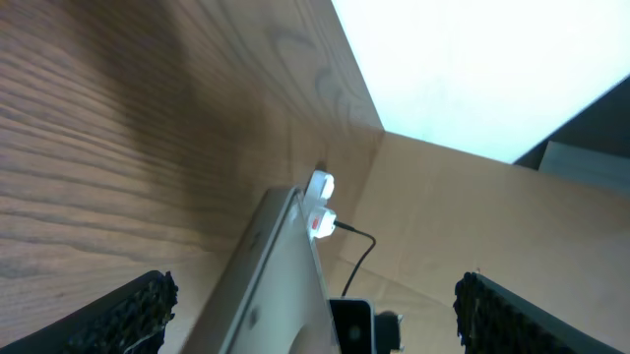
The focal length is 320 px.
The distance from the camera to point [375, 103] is 78.0 centimetres.
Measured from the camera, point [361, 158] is 84.3 centimetres away.
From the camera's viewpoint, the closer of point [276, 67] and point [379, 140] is point [276, 67].
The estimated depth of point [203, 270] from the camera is 35.7 centimetres.
